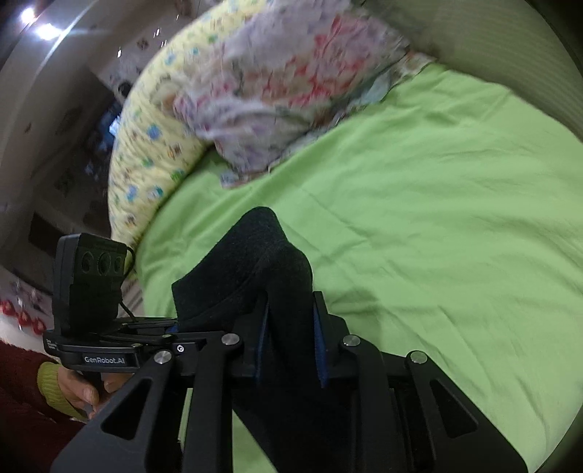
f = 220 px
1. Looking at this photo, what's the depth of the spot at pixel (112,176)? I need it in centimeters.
35.6 centimeters
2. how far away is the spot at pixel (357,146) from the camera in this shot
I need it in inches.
9.0 inches
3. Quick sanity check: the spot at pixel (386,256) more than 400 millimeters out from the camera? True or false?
False
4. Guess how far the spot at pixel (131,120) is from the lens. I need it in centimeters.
31.5 centimeters
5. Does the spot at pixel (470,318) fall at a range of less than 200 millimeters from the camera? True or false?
True
